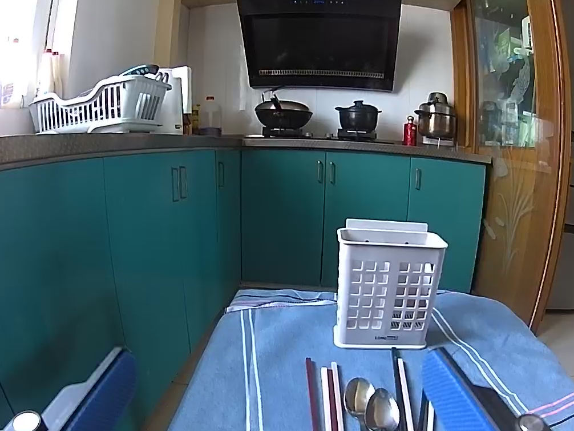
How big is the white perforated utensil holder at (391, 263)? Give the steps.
Actual size ≈ 18.4 cm
Edges: (388, 347), (392, 221)
Size in the image = √((392 − 388)² + (347 − 221)²) = 126 px
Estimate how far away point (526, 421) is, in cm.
6.5
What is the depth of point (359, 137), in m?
1.83
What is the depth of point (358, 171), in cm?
166.4
